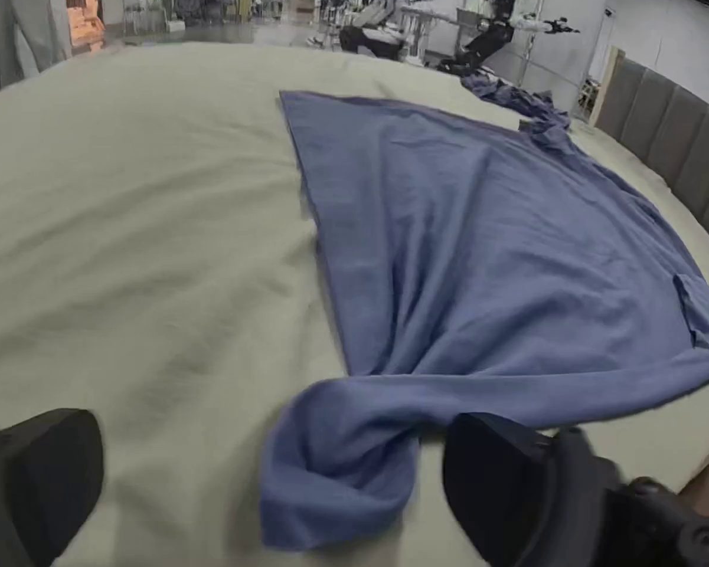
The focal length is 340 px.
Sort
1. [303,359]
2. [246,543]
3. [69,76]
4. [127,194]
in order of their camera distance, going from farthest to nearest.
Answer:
[69,76], [127,194], [303,359], [246,543]

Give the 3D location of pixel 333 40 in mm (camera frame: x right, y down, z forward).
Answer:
(-111, -3235, 3723)

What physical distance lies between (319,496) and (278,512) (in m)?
0.01

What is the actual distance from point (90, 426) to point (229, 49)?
94.3 cm

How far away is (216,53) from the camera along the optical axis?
63.4cm

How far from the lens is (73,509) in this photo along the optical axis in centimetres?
5.2

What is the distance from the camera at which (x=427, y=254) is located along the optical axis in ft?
0.69

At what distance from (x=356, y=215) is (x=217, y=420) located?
0.519 feet

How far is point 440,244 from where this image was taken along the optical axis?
0.22 m

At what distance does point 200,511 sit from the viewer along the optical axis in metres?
0.09

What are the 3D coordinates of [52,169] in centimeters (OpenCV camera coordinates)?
(-26.7, -10.2, 20.3)

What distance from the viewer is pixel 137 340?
130mm

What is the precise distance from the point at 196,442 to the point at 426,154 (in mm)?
323

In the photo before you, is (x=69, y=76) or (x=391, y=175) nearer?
(x=391, y=175)

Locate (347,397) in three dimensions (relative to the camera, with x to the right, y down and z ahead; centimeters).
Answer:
(-0.2, 4.5, 12.8)

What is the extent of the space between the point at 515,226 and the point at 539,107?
71.1 centimetres

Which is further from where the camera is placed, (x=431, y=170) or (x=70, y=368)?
(x=431, y=170)

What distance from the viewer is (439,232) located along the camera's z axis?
0.749ft

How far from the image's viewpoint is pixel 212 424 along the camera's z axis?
117mm

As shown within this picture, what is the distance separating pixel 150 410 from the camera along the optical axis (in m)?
0.11

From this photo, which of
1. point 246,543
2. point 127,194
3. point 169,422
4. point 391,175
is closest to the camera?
point 246,543

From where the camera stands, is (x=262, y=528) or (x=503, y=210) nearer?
(x=262, y=528)

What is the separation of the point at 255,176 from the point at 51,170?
19.6cm
